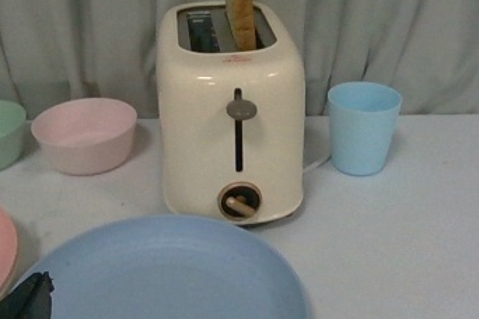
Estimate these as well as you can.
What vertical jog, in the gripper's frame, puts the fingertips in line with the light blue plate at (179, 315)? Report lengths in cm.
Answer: In the tool frame, the vertical correction needed to align with the light blue plate at (179, 315) is 25.7 cm down.
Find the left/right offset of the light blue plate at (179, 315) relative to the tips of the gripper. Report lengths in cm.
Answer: For the light blue plate at (179, 315): 3.3 cm to the left.
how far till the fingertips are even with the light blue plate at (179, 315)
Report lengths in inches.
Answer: 9.2 in or so.
